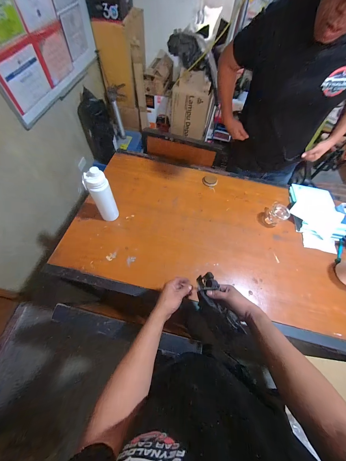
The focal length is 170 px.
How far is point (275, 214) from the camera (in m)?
0.79
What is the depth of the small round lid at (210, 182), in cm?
96.0
